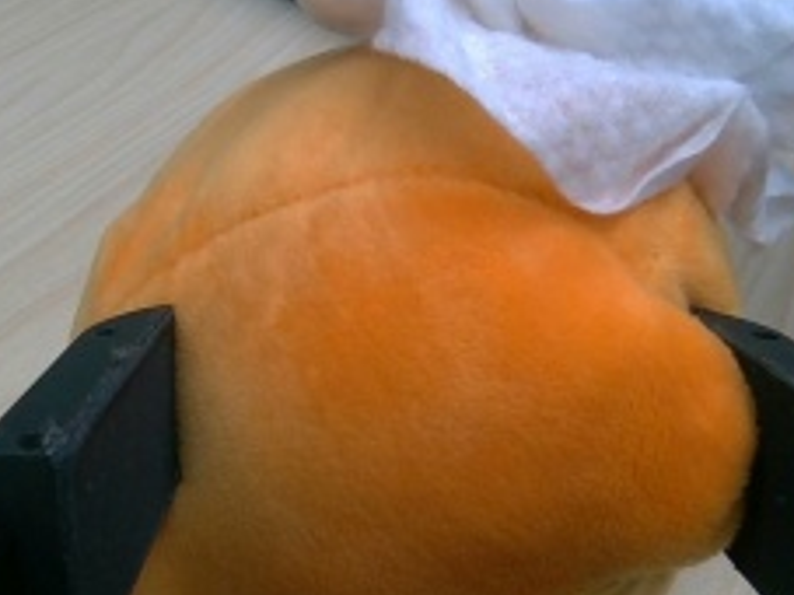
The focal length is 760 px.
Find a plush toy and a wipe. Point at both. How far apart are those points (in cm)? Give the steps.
Plush toy: pixel (466, 411), depth ~ 7.3 cm
Wipe: pixel (662, 82), depth ~ 8.9 cm
Offset in the image plane ~ 4.5 cm
Depth offset = 8.9 - 7.3 = 1.6 cm
Straight-line distance = sqrt(offset in the image plane**2 + depth offset**2) = sqrt(4.5**2 + 1.6**2) = 4.8 cm
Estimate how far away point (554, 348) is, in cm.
7.2
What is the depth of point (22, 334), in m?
0.225
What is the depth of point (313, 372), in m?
0.077
